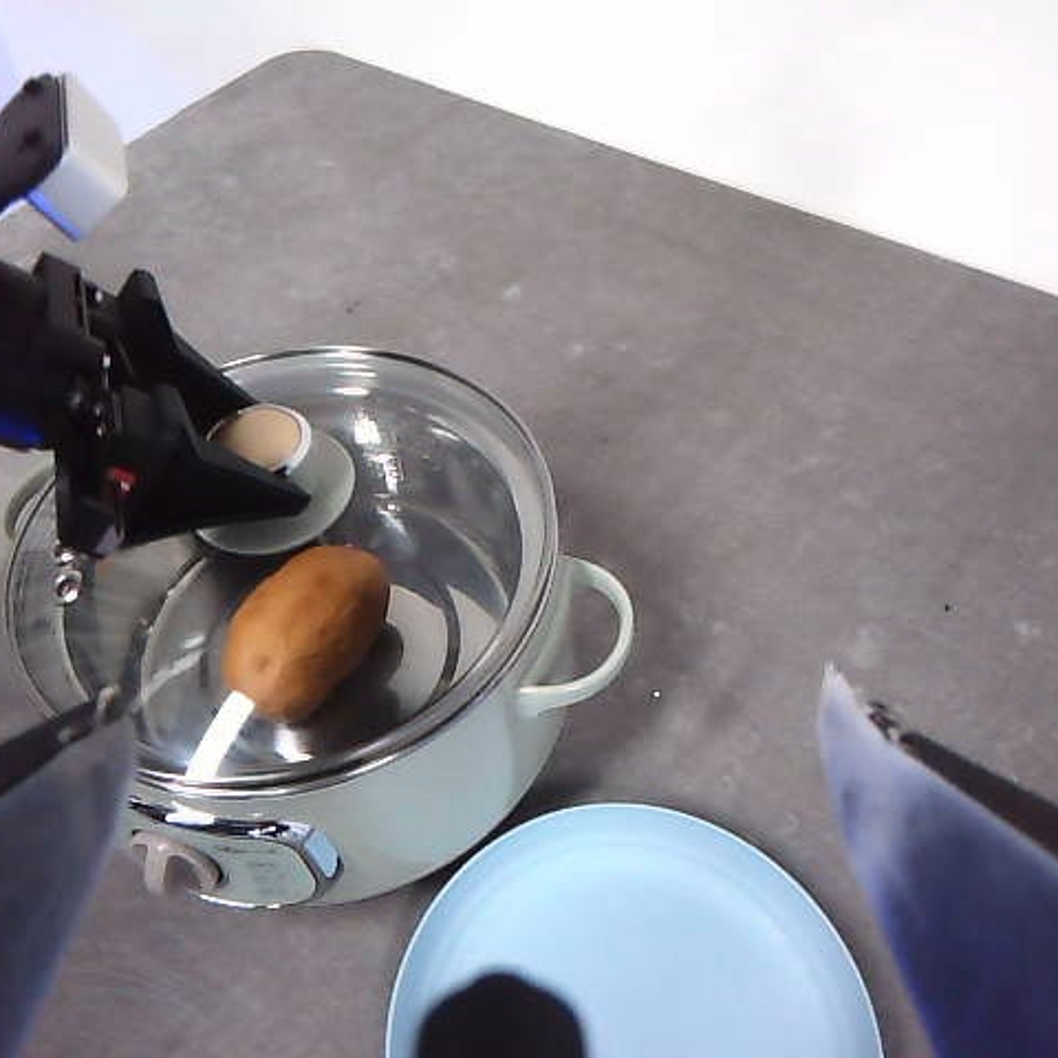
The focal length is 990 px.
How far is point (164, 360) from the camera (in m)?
0.41
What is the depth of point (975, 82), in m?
0.64
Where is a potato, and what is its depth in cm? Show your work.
Position in the image: (303, 629)
Edge pixels: (241, 692), (375, 558)
Span in pixels = sqrt((375 - 241)^2 + (692 - 558)^2) = 190 px
Physical span: about 8.7 cm
Depth = focal length * physical span / span in pixels = 990 * 8.7 / 190 = 45.3 cm
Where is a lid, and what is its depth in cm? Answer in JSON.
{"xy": [448, 508], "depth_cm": 51.1}
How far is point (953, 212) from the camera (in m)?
0.71
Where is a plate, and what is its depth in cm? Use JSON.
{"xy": [644, 951], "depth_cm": 44.6}
